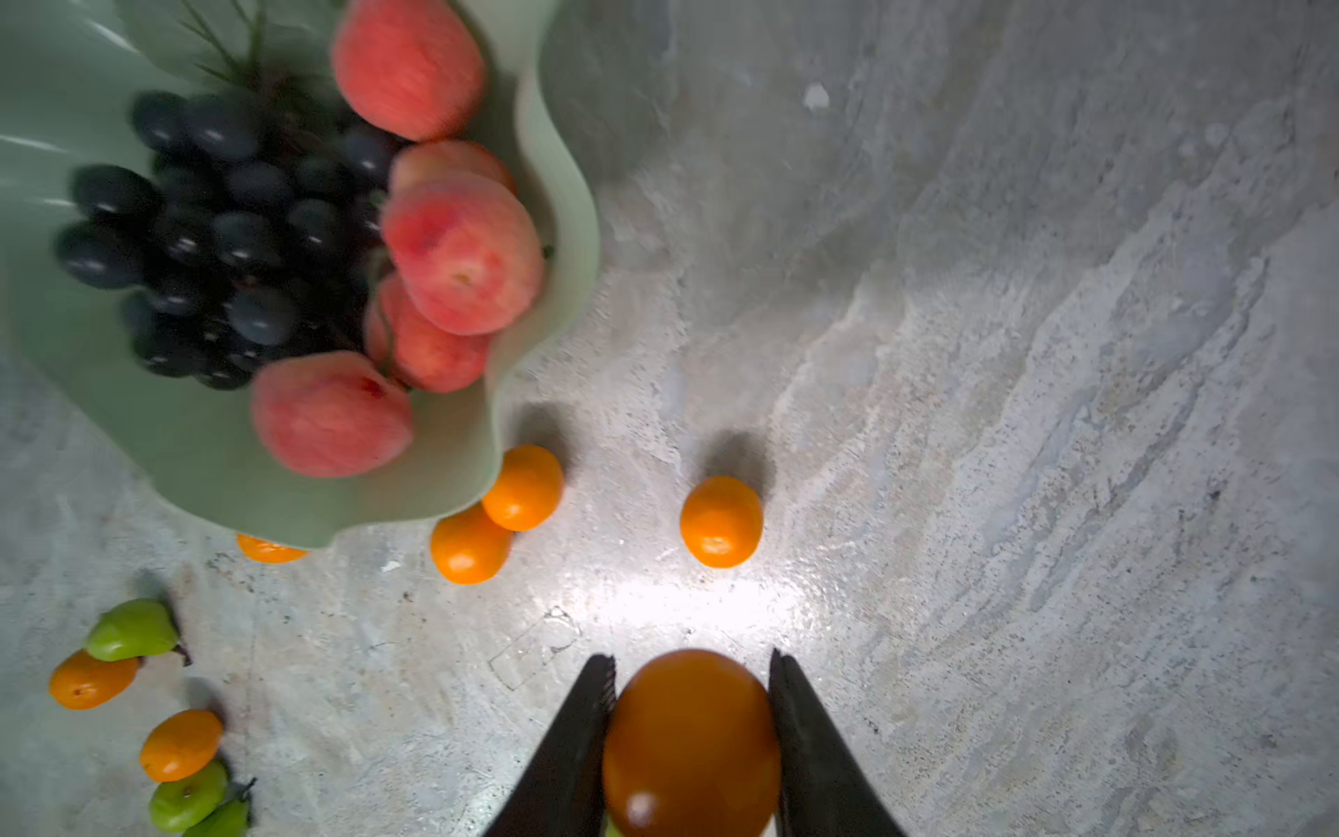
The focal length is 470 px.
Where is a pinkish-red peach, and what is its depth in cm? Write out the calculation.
Location: (332, 416)
Edge pixels: (323, 354), (339, 476)
Apparent size = sqrt((339 - 323)^2 + (476 - 354)^2) = 123 px
Physical size ≈ 3.5 cm
Depth = focal length * physical size / apparent size = 470 * 3.5 / 123 = 13.4 cm
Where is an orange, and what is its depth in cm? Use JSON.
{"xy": [523, 498], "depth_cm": 18.4}
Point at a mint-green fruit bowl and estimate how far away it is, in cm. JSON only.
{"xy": [429, 480], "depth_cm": 15.5}
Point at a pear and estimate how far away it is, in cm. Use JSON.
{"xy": [132, 632], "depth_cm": 25.4}
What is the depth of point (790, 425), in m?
0.187
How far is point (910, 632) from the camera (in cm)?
19.4
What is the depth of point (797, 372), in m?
0.183
